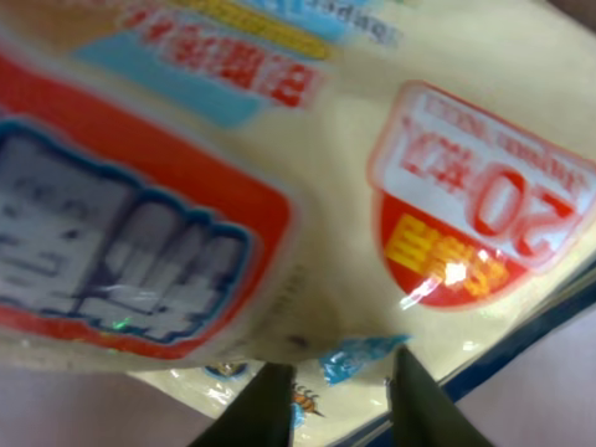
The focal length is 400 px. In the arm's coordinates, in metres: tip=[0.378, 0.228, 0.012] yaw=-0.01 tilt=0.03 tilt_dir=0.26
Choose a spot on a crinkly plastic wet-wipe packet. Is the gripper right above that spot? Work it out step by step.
Crinkly plastic wet-wipe packet: at (282, 180)
Spot straight below the gripper: (339, 345)
Error right in the image: about -0.012 m
Error up in the image: about 0.043 m
Image right, in the arm's axes = (cos(yaw), sin(yaw)) = (cos(-0.01), sin(-0.01)) = (1.000, -0.010)
Image up, in the arm's axes = (-sin(yaw), cos(yaw)) = (0.010, 1.000)
Move = error right * image right + error up * image up = -0.012 * (1.000, -0.010) + 0.043 * (0.010, 1.000) = (-0.012, 0.043) m
New position = tip + move = (0.378, 0.228) + (-0.012, 0.043) = (0.366, 0.271) m
Distance to move = sqrt((-0.012)^2 + 0.043^2) = 0.045 m
Lined up (within 0.02 m)? 0.045 >= 0.02, so no
